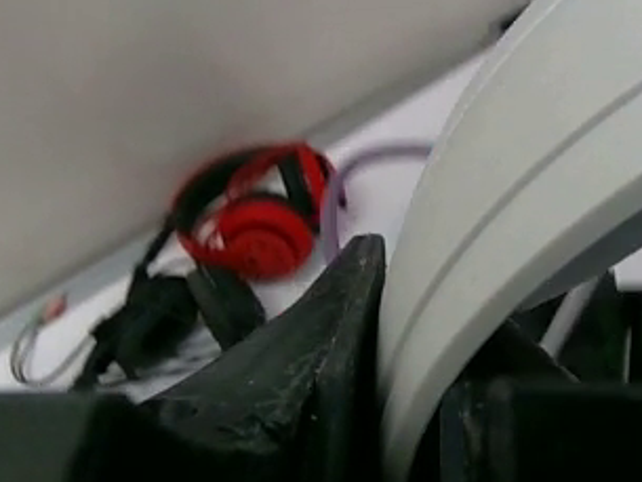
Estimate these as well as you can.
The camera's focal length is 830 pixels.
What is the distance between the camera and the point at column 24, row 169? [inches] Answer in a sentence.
The camera is separated from the point at column 24, row 169 by 30.8 inches.
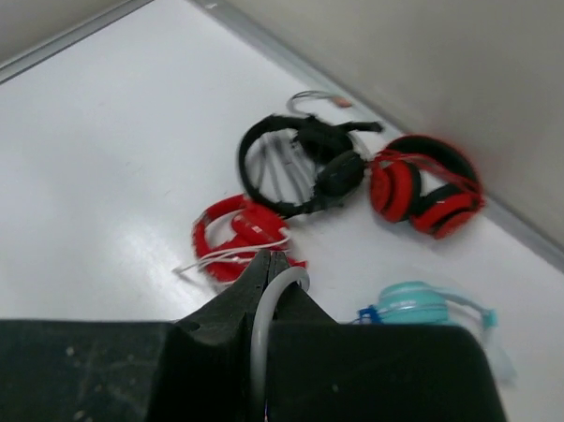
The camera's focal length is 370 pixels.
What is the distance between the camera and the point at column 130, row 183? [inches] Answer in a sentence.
The camera is separated from the point at column 130, row 183 by 22.2 inches.
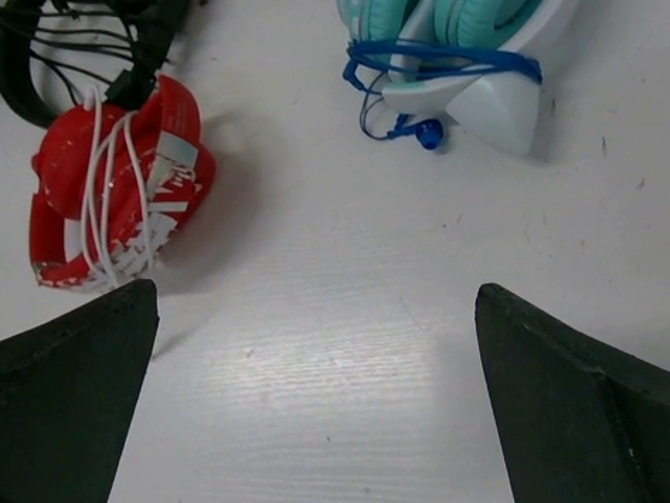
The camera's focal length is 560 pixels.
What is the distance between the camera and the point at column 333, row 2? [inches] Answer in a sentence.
The camera is separated from the point at column 333, row 2 by 15.1 inches.
